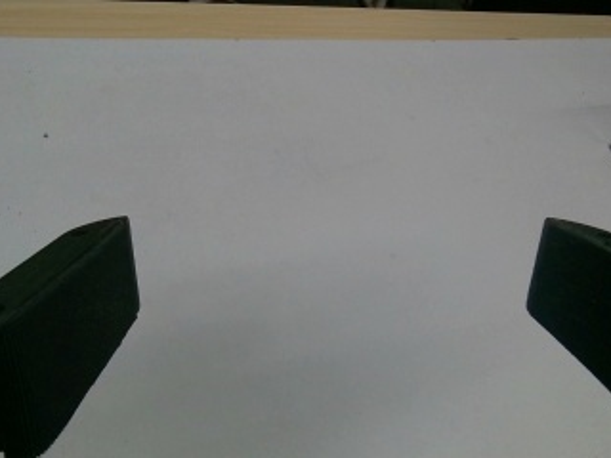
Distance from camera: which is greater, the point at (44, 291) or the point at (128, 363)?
the point at (128, 363)
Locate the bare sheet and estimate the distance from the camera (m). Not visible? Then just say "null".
(312, 191), 0.273m
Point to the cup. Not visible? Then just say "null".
null
